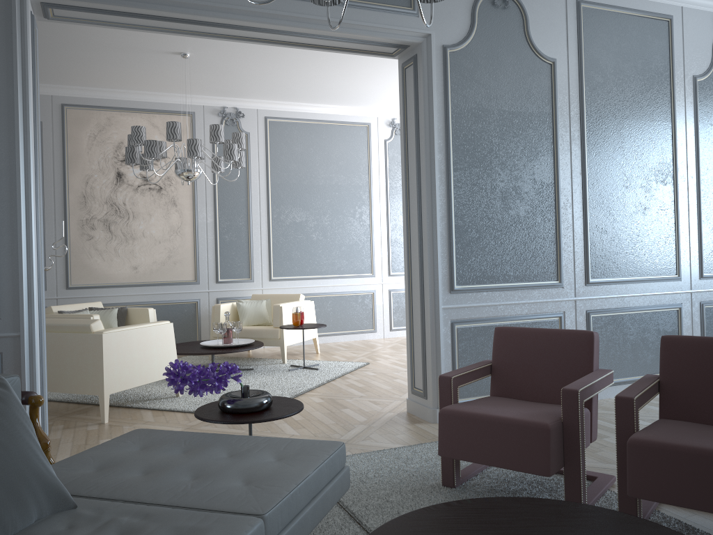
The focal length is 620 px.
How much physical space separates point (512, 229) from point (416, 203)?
62 centimetres

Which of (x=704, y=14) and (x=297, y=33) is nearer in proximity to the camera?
(x=297, y=33)

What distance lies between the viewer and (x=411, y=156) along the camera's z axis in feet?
12.1

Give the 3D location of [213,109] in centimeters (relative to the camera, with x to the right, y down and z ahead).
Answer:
(-155, -160, 669)

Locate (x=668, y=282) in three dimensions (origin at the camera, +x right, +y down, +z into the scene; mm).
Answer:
(2139, 177, 4238)

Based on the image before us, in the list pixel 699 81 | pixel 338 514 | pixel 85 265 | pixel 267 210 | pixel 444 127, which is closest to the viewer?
pixel 338 514

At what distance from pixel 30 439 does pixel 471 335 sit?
262 centimetres

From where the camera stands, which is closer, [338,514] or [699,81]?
[338,514]

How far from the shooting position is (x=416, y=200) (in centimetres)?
367

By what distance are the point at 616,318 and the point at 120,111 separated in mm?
5079

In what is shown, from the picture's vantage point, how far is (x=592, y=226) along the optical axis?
13.1 feet

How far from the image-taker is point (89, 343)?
3.83 meters

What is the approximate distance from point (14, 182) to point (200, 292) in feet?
12.9

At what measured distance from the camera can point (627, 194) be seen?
162 inches

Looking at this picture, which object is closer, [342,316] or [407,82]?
[407,82]

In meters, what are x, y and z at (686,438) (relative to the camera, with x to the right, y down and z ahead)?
(1.02, 0.56, 1.92)

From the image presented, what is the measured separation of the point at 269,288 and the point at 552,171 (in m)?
3.83

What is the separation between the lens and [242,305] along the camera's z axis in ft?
20.3

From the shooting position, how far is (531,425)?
217 cm

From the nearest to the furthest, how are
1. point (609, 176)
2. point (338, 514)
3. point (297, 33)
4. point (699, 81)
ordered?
point (338, 514)
point (297, 33)
point (609, 176)
point (699, 81)

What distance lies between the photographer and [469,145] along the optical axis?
3.65m

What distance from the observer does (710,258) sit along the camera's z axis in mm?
4398

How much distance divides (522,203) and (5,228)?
2.78 m
